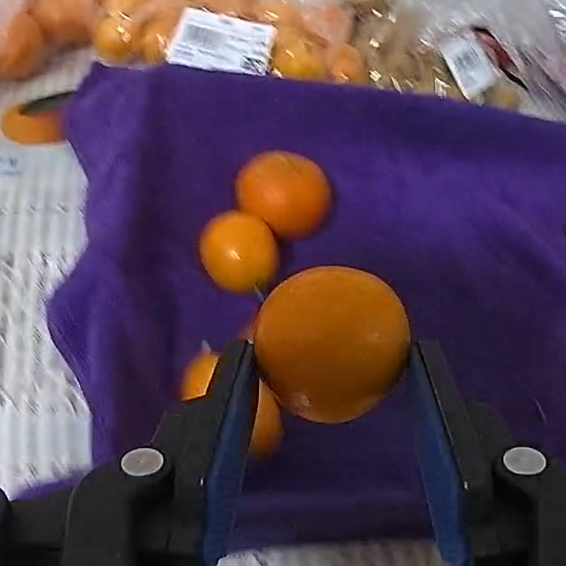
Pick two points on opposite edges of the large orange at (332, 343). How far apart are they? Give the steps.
True span ≈ 3.4 cm
Endpoints: (316, 268), (350, 421)
Apparent span = √((350 − 316)² + (421 − 268)²) = 157 px
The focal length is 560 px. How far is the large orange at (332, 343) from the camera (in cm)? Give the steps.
Depth = focal length × true span ÷ apparent span = 560 × 3.4 ÷ 157 = 12.1 cm
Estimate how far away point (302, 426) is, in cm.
20.3
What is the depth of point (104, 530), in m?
0.06
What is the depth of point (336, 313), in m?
0.11
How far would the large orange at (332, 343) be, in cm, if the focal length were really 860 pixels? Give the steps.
Depth = focal length × true span ÷ apparent span = 860 × 3.4 ÷ 157 = 18.6 cm
